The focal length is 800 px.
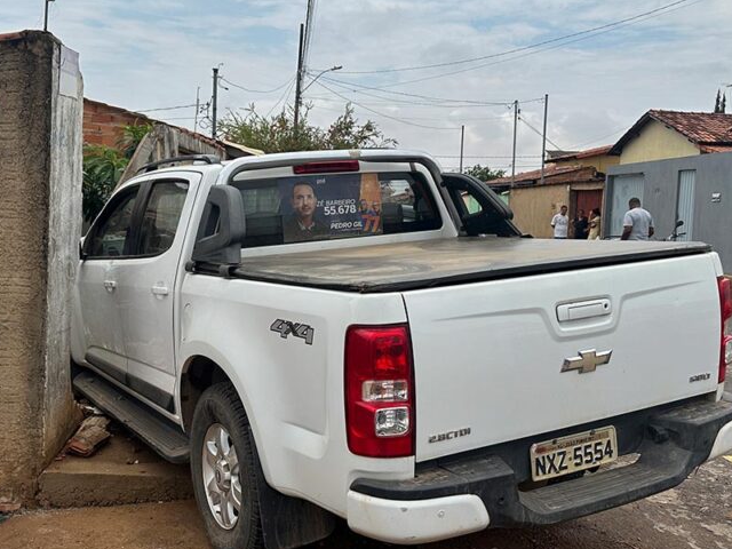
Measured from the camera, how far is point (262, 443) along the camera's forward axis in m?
3.02

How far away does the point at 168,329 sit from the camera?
3.87 metres

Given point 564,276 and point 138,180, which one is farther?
point 138,180

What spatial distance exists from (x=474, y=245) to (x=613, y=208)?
20.5 m

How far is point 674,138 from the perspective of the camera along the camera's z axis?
2764 cm

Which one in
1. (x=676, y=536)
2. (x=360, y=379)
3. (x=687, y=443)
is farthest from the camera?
(x=676, y=536)

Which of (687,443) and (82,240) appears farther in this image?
(82,240)

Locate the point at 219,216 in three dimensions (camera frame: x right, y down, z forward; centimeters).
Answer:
(-70, -27, 376)

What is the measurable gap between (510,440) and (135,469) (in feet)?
7.59

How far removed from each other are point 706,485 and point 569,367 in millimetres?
2374

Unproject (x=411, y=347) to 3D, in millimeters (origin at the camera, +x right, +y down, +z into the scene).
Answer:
(140, 231, 2599)

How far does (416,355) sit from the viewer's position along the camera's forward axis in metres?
2.61

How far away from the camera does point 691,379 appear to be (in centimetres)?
341

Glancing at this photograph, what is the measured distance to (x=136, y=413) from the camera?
4.44 meters

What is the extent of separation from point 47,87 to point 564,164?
40.8 metres

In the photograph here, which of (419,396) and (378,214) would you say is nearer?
(419,396)

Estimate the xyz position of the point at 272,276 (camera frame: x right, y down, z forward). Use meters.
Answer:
(-0.35, 0.01, 3.01)

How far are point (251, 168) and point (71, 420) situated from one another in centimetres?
193

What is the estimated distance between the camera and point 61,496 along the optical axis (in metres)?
4.20

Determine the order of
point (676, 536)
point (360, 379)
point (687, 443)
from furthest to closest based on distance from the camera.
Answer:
point (676, 536)
point (687, 443)
point (360, 379)

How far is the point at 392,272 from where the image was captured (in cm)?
287

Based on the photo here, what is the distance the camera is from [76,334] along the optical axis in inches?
211

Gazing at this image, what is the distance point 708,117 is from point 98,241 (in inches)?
1108
